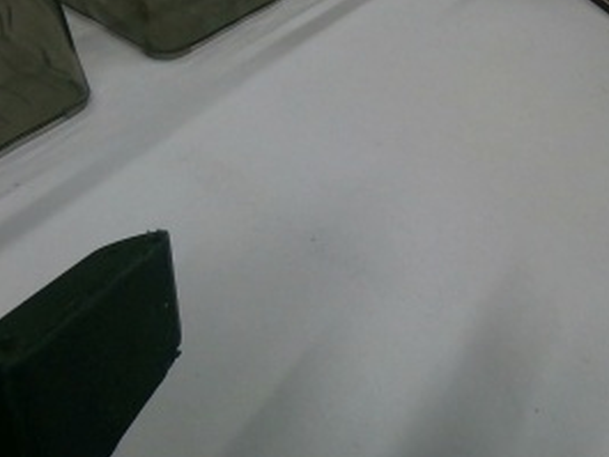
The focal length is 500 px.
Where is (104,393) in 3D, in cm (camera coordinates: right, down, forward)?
(-2.7, 2.3, 7.4)

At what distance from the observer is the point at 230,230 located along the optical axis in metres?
0.160

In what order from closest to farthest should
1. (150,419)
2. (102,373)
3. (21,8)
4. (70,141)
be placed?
(102,373) → (150,419) → (21,8) → (70,141)

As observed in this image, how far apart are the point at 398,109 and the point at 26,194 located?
133 millimetres

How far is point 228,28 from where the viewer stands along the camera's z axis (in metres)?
0.225

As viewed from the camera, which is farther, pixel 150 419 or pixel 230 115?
pixel 230 115

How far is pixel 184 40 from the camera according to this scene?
0.684 ft

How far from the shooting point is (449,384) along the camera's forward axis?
0.131 m

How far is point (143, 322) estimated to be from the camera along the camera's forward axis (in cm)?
8.1

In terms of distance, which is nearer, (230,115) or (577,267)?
(577,267)

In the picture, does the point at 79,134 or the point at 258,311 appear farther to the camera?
the point at 79,134

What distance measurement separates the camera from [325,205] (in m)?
0.167

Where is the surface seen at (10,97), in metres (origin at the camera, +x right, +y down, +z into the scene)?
(-0.090, -0.041, 0.166)

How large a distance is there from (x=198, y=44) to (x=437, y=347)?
0.159 m

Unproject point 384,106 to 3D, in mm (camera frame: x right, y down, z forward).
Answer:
(33, -50, 200)

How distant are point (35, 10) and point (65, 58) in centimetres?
1.9

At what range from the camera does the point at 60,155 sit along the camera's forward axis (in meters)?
0.176

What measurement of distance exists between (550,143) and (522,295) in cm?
7.8

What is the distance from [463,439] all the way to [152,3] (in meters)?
0.180

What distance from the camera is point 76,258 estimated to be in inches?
5.98

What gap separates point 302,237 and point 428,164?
5.8 cm

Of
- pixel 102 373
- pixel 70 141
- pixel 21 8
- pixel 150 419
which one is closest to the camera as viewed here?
pixel 102 373

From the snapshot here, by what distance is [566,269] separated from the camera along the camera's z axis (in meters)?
0.155
